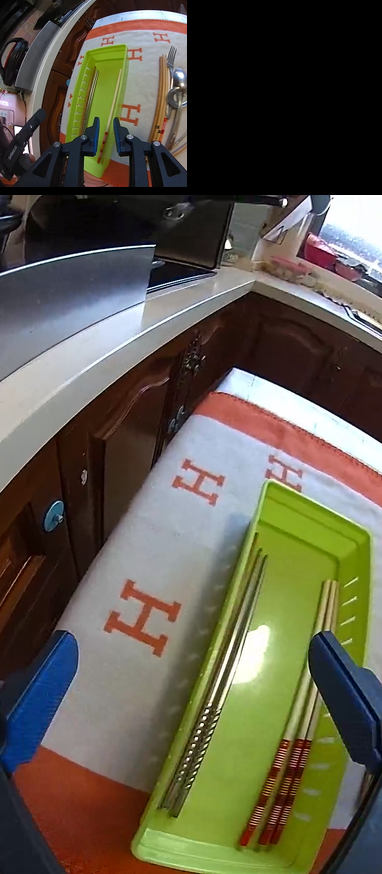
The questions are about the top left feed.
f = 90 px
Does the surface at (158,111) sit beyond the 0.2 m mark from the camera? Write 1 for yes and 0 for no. 0
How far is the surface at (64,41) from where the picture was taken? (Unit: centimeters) 35.7 cm.
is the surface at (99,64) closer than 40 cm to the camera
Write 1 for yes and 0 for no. 1
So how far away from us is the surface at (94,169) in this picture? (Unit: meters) 0.154 m.
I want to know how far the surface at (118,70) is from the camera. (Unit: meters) 0.207 m.
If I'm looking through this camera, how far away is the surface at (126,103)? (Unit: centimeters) 18.0 cm.
